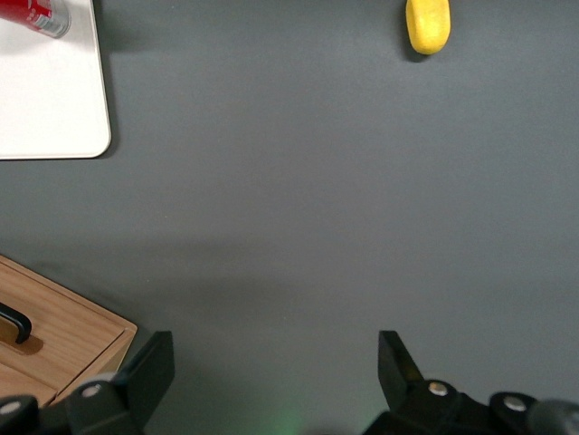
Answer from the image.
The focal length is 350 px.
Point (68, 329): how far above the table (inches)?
3.1 inches
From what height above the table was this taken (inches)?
20.0 inches
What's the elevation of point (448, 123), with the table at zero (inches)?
0.0 inches
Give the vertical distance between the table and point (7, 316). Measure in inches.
5.2 inches
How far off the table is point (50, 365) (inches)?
5.6 inches
